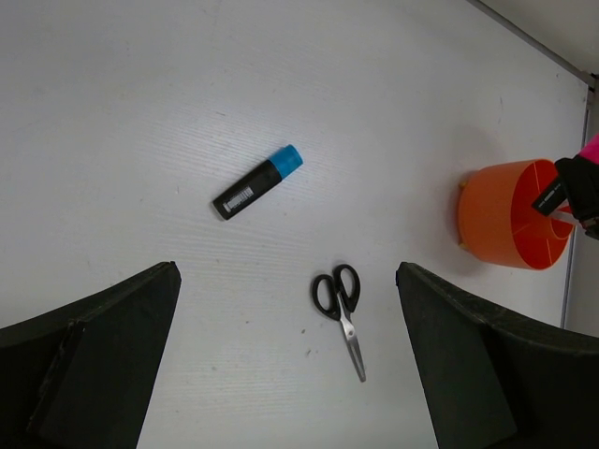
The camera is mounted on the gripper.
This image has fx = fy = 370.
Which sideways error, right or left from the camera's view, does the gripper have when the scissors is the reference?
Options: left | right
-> left
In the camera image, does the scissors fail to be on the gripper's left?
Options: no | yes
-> yes
